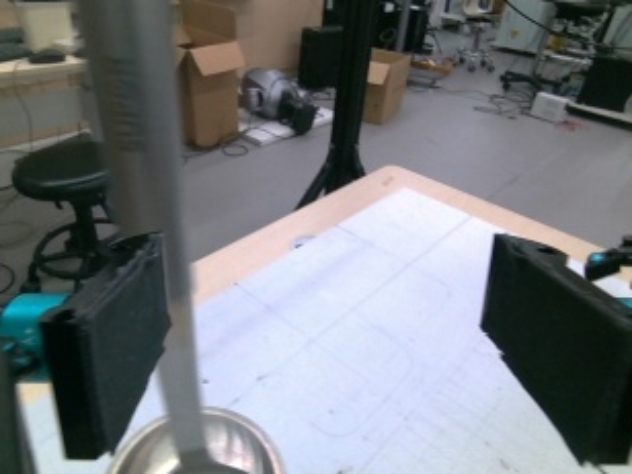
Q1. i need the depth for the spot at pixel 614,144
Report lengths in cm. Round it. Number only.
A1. 279

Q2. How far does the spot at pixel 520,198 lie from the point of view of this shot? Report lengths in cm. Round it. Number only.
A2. 212

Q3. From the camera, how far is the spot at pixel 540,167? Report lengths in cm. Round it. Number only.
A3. 243

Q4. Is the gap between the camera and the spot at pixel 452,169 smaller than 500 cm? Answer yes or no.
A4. Yes

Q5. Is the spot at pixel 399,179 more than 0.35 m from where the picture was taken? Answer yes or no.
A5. Yes

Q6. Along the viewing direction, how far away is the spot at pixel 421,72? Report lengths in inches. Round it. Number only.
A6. 145

